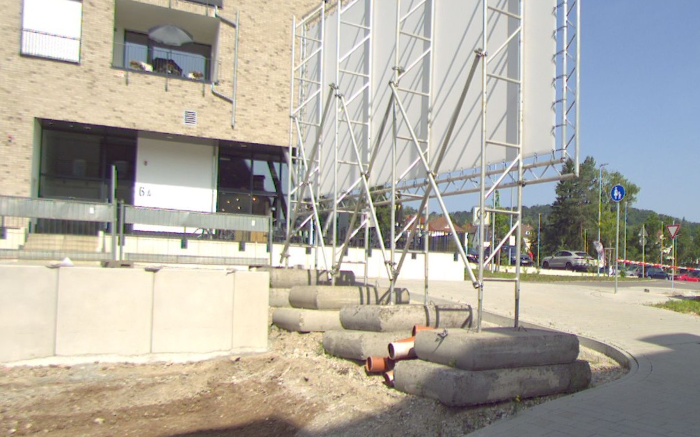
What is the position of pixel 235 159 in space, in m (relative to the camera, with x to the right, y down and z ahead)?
(-5.67, -2.83, 33.68)

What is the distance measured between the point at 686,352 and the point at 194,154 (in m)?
24.5

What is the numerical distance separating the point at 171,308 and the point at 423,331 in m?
3.30

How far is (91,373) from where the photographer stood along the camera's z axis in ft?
24.0

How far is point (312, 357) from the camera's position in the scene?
769 centimetres

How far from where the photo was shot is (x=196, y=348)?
8.25 m

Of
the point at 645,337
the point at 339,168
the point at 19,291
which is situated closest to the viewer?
the point at 19,291

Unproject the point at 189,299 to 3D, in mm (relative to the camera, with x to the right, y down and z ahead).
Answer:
(-1968, 979, 8253)

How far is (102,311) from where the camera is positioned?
25.3 ft

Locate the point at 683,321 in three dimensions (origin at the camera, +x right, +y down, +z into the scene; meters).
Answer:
(5.89, 1.74, 10.46)

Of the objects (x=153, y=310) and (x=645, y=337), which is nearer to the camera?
(x=153, y=310)

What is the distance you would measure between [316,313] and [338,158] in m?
2.24

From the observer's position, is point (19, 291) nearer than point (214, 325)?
Yes

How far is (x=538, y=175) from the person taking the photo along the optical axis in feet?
21.7

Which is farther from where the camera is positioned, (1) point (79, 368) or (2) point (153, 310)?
(2) point (153, 310)

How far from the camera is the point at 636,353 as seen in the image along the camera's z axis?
7908 mm

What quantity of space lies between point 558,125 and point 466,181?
1.53 meters

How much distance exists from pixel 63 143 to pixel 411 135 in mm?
31526

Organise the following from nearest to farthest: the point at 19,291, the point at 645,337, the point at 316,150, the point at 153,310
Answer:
1. the point at 19,291
2. the point at 153,310
3. the point at 645,337
4. the point at 316,150

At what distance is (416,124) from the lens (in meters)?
8.74

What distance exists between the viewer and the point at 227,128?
91.1 feet

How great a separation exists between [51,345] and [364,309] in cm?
340

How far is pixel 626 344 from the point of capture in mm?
8389
